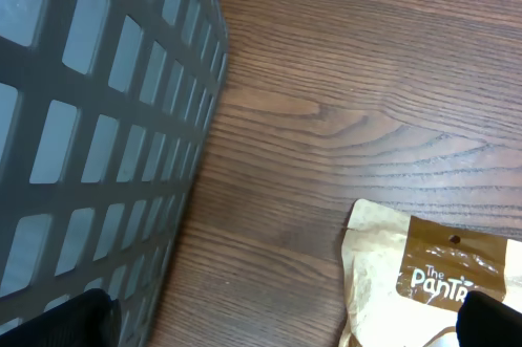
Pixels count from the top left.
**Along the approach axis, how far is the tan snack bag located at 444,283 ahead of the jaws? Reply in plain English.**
About 0.110 m, forward only.

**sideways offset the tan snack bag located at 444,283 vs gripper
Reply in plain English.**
Roughly 0.115 m to the right for the tan snack bag located at 444,283.

